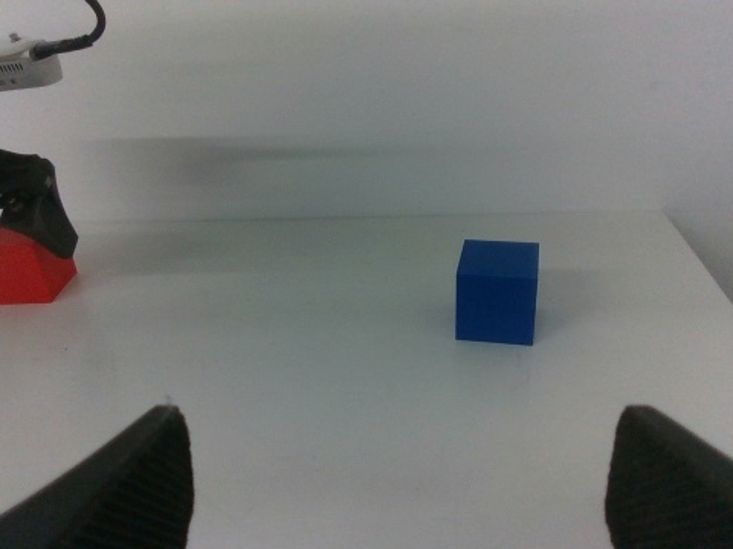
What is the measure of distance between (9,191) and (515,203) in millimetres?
418

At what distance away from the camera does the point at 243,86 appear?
60.5 centimetres

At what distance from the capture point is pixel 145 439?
0.100 m

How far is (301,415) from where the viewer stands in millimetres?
395

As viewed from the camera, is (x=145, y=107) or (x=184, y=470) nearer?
(x=184, y=470)

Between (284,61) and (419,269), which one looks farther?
(284,61)

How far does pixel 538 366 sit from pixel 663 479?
33.9cm

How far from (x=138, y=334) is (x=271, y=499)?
0.190m

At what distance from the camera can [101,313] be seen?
19.98 inches

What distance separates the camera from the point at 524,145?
2.007 ft

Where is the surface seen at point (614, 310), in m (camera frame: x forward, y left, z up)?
(0.484, -0.173, -0.025)

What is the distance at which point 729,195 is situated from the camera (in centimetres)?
61.9

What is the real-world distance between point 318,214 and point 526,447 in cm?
35.2

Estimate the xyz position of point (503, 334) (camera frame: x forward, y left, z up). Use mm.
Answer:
(449, -89, -39)

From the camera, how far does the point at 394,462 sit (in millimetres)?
359

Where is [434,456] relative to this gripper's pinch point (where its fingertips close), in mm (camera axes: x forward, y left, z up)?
(244, -29, -64)

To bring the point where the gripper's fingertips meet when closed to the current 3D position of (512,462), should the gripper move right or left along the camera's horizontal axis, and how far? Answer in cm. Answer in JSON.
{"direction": "right", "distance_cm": 6.9}

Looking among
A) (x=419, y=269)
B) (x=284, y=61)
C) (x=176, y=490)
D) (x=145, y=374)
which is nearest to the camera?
(x=176, y=490)

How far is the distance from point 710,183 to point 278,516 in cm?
48.9

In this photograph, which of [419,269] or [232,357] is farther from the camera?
[419,269]

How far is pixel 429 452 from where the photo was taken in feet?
1.199

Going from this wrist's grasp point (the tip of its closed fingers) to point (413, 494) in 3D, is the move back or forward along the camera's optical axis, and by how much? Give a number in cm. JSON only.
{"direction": "forward", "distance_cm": 22.1}

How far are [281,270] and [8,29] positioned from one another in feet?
1.045

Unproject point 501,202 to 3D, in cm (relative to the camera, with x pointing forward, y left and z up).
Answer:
(63.9, -12.5, 6.7)

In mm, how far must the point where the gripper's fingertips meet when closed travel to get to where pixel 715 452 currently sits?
48

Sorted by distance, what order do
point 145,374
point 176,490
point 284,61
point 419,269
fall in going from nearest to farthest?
point 176,490, point 145,374, point 419,269, point 284,61

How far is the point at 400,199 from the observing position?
64.4cm
